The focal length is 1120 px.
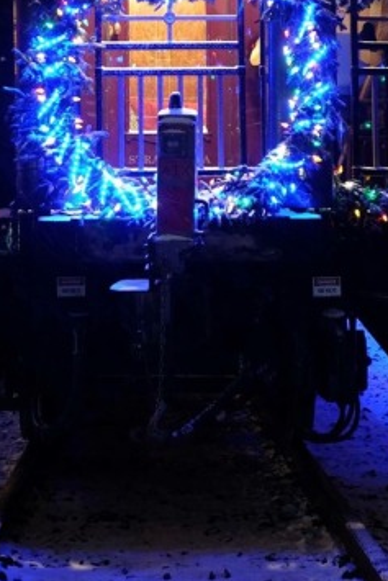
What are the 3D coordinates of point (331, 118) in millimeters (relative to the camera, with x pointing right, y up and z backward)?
(745, 930, -5994)

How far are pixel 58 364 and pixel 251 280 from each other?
1184 mm

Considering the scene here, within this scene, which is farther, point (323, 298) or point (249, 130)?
point (249, 130)

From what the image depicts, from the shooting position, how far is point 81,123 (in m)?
6.09

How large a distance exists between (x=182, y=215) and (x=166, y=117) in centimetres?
50

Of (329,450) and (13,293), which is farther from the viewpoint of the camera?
(329,450)

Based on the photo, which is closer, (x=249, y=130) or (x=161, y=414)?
(x=161, y=414)

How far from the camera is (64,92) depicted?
602 cm

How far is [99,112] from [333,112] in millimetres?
1316

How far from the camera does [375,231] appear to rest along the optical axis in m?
6.05

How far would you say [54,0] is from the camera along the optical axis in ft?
19.7

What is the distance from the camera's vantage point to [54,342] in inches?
245

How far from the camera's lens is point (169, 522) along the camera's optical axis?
19.5 feet

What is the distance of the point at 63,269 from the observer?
5982mm

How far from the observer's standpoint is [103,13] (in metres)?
6.24

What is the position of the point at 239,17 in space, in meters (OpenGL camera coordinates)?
(0.26, 1.52, -6.11)

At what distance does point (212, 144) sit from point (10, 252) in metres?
2.43

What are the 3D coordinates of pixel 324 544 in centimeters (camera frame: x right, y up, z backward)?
(62, -120, -545)

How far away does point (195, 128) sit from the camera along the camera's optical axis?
5.58 meters

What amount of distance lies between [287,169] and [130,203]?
0.87 metres

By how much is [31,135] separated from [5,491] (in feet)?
6.15
